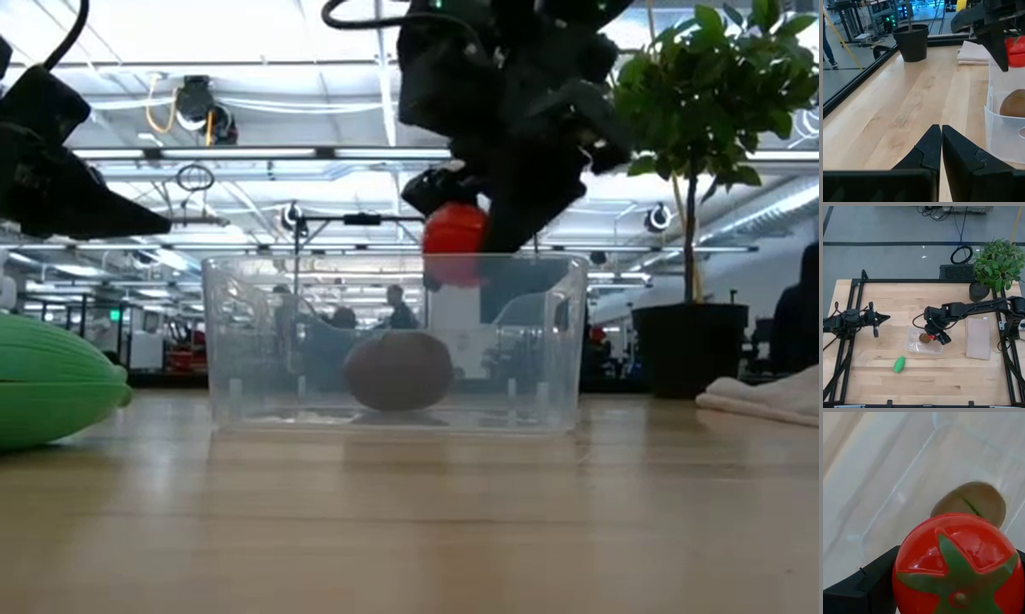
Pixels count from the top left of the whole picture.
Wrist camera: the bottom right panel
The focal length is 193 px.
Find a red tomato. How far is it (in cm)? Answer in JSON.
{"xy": [958, 570], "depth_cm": 6.7}
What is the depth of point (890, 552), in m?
0.093
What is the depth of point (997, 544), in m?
0.072
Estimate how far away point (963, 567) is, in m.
0.067
